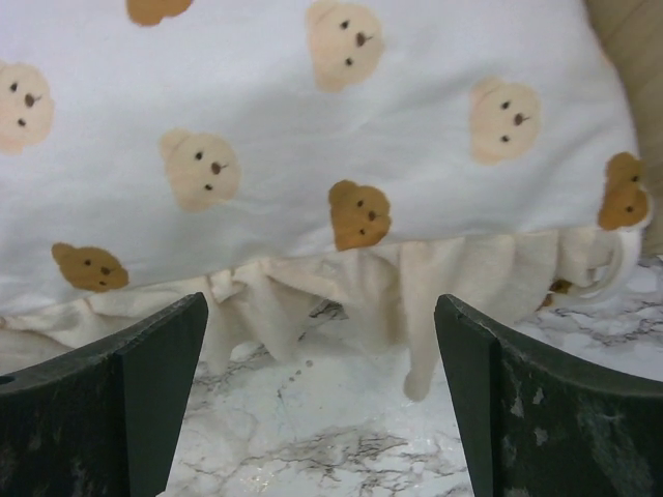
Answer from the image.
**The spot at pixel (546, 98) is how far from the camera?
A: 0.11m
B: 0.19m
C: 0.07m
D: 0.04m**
B: 0.19m

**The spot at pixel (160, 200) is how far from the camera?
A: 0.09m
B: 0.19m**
B: 0.19m

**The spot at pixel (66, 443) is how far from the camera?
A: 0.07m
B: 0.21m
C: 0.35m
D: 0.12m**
A: 0.07m

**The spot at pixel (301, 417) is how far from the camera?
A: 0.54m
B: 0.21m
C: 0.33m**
C: 0.33m

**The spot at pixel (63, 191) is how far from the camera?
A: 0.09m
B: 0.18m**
B: 0.18m

